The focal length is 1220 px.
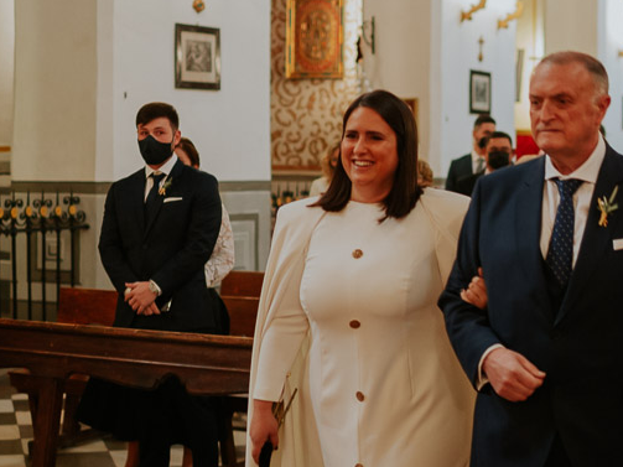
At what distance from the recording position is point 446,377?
3421mm

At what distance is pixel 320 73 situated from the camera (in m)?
15.7

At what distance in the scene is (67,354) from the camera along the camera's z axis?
511cm

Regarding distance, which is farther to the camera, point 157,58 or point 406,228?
point 157,58

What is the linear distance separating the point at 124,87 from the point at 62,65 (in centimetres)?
47

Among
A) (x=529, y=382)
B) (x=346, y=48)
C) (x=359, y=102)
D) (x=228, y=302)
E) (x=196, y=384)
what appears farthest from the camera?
(x=346, y=48)

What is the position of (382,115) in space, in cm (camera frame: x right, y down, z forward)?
(20, -33, 335)

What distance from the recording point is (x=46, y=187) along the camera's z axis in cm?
872

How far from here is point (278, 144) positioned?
1590 cm

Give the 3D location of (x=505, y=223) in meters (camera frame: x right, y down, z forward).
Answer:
(0.49, -0.02, 3.03)

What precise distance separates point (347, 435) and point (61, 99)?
18.8ft

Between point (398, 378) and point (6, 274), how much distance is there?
685 centimetres

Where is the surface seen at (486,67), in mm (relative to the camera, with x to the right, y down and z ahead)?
(1921, -1827, 13223)

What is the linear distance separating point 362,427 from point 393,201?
635mm

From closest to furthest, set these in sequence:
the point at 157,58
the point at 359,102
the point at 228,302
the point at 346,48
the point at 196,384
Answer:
the point at 359,102 < the point at 196,384 < the point at 228,302 < the point at 157,58 < the point at 346,48

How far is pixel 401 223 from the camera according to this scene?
342cm

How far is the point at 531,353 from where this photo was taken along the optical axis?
9.52 feet

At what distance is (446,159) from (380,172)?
30.3 ft

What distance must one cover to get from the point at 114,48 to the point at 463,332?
19.3ft

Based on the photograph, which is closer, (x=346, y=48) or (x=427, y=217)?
(x=427, y=217)

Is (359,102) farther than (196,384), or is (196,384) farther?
(196,384)

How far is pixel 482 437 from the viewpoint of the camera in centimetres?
302

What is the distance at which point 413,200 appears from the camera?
344 centimetres
